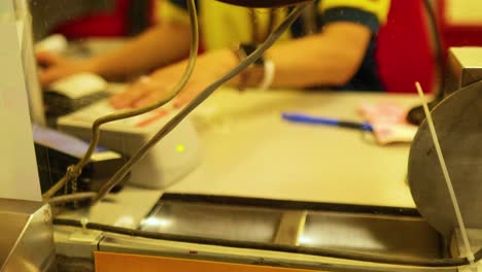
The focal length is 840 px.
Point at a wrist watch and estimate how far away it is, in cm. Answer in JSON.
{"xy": [252, 69], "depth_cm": 124.6}
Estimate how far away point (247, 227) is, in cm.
97.2
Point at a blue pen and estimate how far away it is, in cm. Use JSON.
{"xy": [325, 122], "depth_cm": 127.4}
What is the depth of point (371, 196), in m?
1.015
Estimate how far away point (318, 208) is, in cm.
99.4
